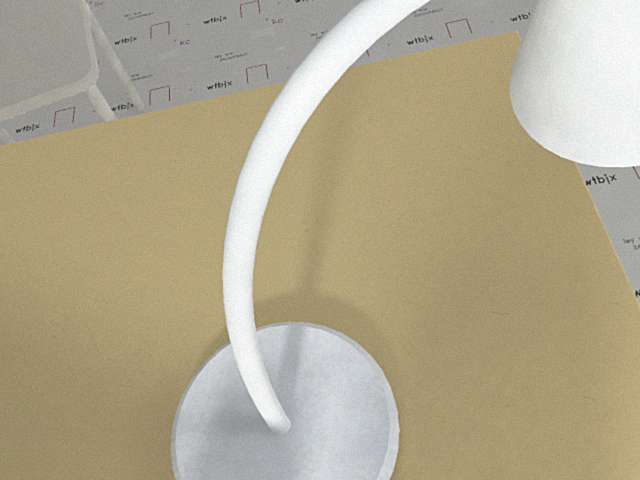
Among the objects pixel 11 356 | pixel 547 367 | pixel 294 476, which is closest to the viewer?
pixel 294 476

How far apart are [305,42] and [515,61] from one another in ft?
5.713

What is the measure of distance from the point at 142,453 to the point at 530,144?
0.373 meters

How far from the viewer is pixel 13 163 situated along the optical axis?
2.036ft

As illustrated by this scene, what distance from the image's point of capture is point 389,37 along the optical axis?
193.0 cm

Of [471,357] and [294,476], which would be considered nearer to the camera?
[294,476]

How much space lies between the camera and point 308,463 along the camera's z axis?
409mm

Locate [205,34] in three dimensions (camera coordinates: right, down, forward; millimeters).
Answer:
(-360, -646, 2079)

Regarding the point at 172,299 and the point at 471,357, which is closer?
the point at 471,357

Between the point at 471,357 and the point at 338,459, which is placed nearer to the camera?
the point at 338,459

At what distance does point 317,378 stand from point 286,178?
0.614 feet

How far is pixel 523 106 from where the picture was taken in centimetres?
31.0

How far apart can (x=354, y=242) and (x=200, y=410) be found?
169mm

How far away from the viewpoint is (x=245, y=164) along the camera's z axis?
0.235m

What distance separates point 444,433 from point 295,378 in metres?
0.102

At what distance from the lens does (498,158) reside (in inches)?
20.81

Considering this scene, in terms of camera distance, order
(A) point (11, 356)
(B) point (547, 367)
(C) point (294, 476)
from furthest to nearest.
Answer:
1. (A) point (11, 356)
2. (B) point (547, 367)
3. (C) point (294, 476)

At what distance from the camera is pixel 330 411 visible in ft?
1.391

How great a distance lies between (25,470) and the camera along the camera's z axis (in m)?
0.457

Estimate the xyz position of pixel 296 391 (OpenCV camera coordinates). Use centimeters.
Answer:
(-1.5, 10.0, 43.5)

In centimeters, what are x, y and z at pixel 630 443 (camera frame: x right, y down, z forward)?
(18.8, 12.3, 40.0)

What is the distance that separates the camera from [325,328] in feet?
1.506

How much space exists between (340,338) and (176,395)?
12.4cm
